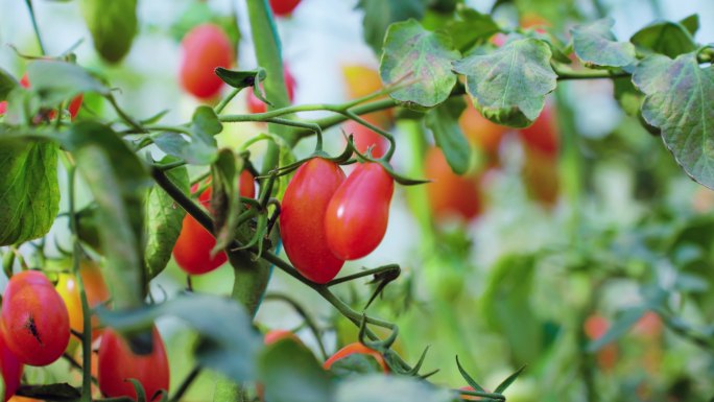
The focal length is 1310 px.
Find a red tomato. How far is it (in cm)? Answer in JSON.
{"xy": [310, 219], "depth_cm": 46.7}
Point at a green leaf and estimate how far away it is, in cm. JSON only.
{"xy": [115, 205], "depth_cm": 34.9}
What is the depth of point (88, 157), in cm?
36.2
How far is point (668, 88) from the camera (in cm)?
49.6
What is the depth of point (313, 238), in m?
0.466
